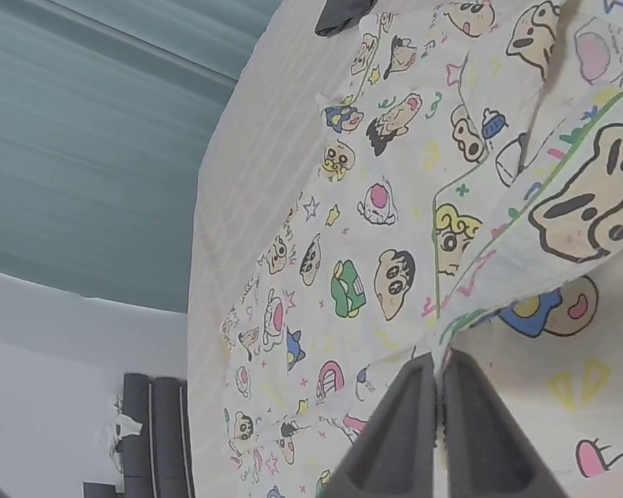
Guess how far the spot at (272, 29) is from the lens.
100.7 centimeters.
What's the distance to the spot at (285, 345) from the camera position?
39.7 centimeters.
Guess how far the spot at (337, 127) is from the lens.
34.4 centimeters.
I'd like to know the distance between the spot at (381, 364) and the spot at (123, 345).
236.4 centimeters.
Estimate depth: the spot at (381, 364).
23.5 centimeters.
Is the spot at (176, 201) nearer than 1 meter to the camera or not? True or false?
False.
